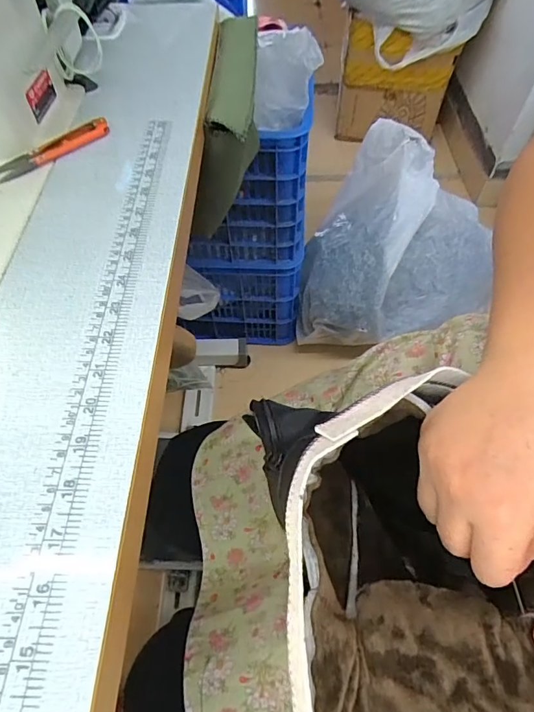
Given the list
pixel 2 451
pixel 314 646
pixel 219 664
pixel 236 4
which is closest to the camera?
pixel 314 646

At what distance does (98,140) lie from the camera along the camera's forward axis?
1.350 feet

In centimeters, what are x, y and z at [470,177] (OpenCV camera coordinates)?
(73.8, -65.0, 158.2)

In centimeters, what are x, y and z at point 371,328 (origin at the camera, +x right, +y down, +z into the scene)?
(23.3, -6.3, 97.5)

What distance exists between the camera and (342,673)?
188 mm

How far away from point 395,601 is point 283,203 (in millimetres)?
705

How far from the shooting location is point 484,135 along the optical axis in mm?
1522

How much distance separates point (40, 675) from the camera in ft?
0.654

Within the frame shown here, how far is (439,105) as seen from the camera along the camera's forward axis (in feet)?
5.185

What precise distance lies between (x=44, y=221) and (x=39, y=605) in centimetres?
28.3

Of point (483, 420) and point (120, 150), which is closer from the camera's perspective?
point (483, 420)

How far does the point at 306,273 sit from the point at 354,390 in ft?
1.964

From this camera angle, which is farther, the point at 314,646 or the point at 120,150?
the point at 120,150

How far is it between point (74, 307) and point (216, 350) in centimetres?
78.4

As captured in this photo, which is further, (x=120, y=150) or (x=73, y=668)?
(x=120, y=150)

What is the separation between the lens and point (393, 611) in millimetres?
230

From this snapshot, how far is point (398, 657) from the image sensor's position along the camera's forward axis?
0.219 meters

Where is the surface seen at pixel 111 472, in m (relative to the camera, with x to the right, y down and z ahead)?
(-0.088, 0.066, 0.248)

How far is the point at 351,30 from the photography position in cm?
149.3

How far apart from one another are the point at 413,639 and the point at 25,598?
0.194 m

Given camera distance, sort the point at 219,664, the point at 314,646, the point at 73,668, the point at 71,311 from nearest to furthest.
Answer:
the point at 314,646, the point at 73,668, the point at 71,311, the point at 219,664

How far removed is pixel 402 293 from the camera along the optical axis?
1008 mm

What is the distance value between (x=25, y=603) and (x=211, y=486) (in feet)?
0.848
